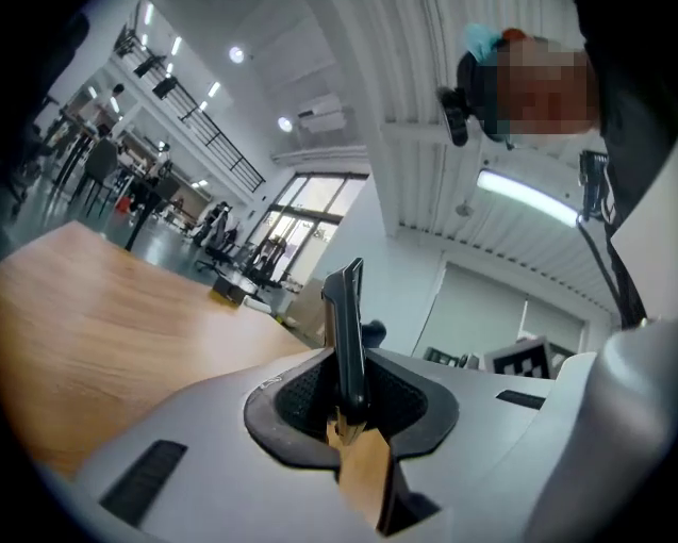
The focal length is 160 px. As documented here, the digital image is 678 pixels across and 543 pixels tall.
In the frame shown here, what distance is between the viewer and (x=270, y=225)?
197.87 inches

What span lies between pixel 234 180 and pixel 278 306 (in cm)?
501.5

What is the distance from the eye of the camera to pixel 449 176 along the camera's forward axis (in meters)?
1.556

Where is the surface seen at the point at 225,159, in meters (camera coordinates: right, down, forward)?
(-3.886, -3.785, 4.168)

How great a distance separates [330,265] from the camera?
332.2 cm

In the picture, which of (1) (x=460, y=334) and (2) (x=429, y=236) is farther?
(2) (x=429, y=236)

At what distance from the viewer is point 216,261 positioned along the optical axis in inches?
103.27

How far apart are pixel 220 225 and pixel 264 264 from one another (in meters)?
1.203

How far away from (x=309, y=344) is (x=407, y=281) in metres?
1.942

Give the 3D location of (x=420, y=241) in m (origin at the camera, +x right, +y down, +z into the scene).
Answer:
(1.529, -0.568, 2.785)

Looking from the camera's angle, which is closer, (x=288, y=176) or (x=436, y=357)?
(x=436, y=357)

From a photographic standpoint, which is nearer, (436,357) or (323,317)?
(436,357)

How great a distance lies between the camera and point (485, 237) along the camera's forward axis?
6.659 ft

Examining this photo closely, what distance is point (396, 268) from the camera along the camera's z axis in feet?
9.356

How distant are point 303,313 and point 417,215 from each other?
263.4cm

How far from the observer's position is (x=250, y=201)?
17.780 feet

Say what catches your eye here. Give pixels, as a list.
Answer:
- calculator (346, 330)

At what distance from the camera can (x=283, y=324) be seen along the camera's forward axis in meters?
2.545
